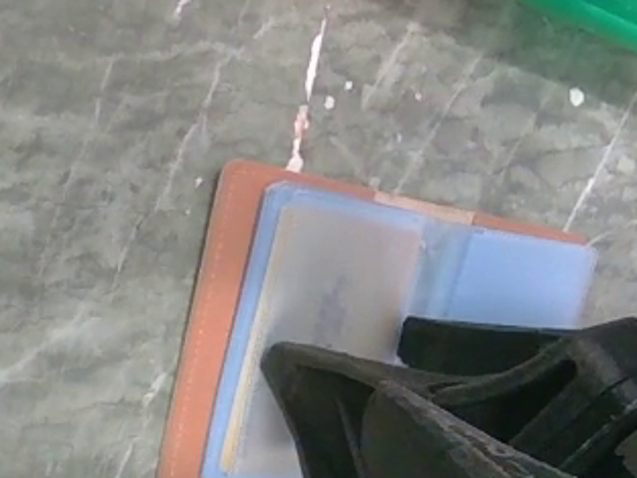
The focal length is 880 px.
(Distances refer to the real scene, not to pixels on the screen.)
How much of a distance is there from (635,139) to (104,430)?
0.240m

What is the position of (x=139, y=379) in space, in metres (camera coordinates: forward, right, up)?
(0.256, -0.053, -0.042)

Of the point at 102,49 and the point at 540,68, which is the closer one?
the point at 102,49

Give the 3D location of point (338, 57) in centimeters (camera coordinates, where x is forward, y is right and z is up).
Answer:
(28.6, 0.5, 5.6)

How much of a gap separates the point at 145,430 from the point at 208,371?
27 mm

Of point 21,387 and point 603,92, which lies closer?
point 21,387

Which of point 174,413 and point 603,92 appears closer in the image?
point 174,413

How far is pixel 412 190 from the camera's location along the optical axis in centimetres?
31.1

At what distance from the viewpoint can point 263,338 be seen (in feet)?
0.910

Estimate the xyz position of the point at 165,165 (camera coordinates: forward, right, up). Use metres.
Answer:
(0.254, -0.045, 0.021)

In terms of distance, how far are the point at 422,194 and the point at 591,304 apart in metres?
0.101

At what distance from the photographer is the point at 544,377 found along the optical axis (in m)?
0.180

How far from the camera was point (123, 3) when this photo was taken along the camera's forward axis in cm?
24.1

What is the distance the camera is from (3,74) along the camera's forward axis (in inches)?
8.77

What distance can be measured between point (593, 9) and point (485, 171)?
6.2 centimetres

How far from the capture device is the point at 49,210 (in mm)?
234

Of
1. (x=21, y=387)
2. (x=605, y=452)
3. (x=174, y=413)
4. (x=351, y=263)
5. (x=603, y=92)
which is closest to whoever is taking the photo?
(x=605, y=452)

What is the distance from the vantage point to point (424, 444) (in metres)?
0.123

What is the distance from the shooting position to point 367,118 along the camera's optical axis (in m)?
0.295

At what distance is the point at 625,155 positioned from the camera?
1.223 ft

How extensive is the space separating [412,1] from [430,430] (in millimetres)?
207

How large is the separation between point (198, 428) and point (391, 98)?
0.124 metres

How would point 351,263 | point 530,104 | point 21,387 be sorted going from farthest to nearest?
point 530,104, point 351,263, point 21,387
